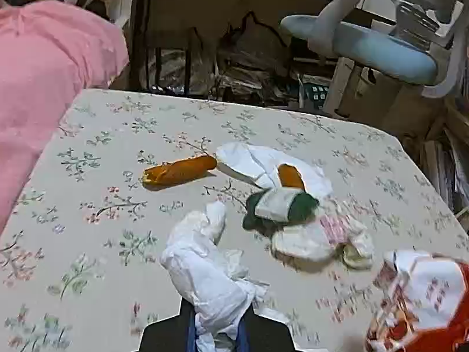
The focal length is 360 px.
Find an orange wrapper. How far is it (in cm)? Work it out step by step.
Position in the image: (169, 174)
Edge pixels: (142, 181), (216, 163)
Apparent size = √((216 − 142)² + (181 − 163)²) = 76 px
Real size ≈ 7.6 cm
Depth = focal length × real size / apparent size = 360 × 7.6 / 76 = 36.0 cm
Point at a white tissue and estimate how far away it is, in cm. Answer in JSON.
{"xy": [256, 164], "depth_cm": 37.6}
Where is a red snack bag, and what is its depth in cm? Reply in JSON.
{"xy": [440, 303], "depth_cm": 14.4}
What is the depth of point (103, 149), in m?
0.37
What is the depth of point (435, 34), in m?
0.66
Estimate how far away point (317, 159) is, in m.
0.44
